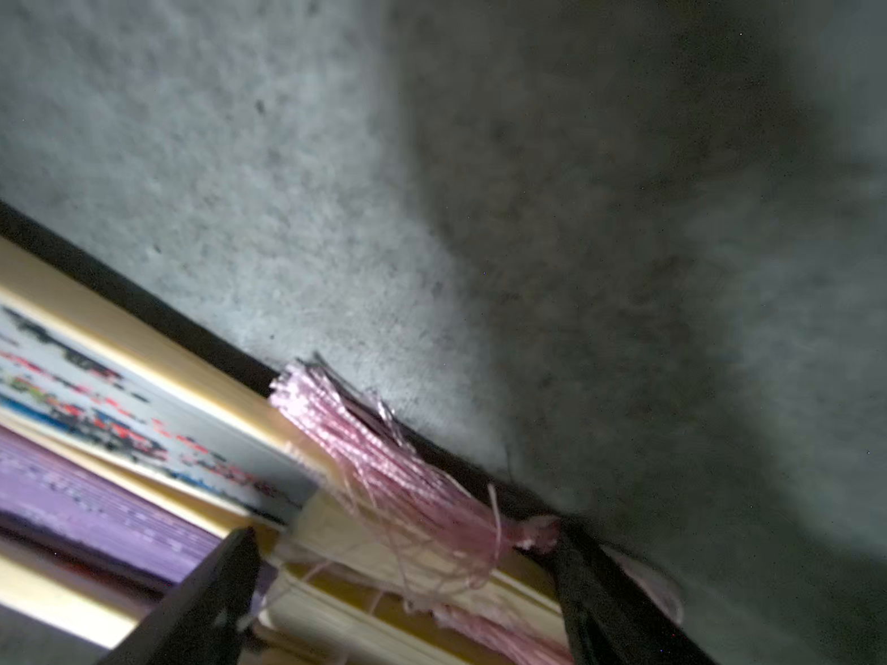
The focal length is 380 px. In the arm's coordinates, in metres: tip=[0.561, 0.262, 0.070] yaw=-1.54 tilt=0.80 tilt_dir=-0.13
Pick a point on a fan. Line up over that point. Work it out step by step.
Fan: at (67, 377)
Spot straight below the gripper: (409, 552)
Gap right in the picture ≈ -0.077 m
Gap up in the picture ≈ 0.035 m
Picture right, in the arm's axes = (cos(yaw), sin(yaw)) = (cos(-1.54), sin(-1.54)) = (0.031, -1.000)
Picture up, in the arm's axes = (-sin(yaw), cos(yaw)) = (1.000, 0.031)
Move = gap right × picture right + gap up × picture up = -0.077 × (0.031, -1.000) + 0.035 × (1.000, 0.031) = (0.033, 0.078) m
Target = tip + move = (0.561, 0.262) + (0.033, 0.078) = (0.594, 0.340) m
Length of the move = √(0.033² + 0.078²) = 0.085 m
Lined up before the move (within 0.02 m)? 0.085 ≥ 0.02, so no
